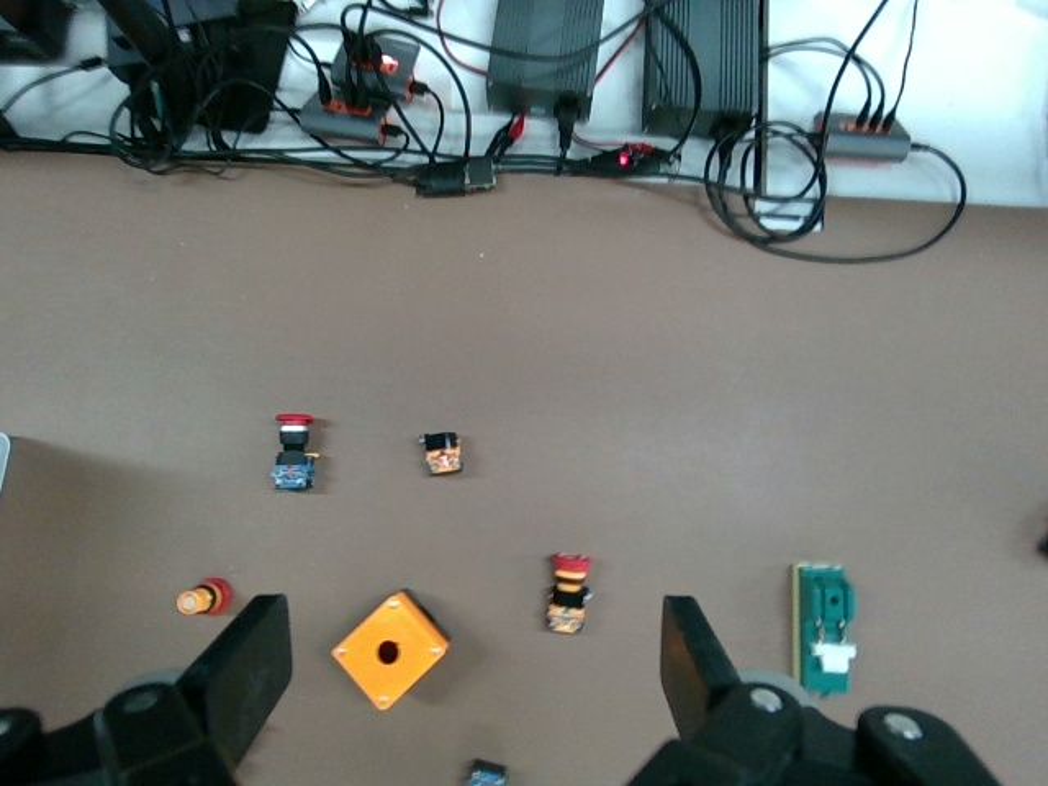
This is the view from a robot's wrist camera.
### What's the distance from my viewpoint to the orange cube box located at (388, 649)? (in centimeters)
59 centimeters

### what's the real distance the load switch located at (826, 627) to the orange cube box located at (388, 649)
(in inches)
17 inches

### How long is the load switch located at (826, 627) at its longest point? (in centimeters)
13 centimeters

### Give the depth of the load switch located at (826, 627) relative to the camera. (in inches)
24 inches

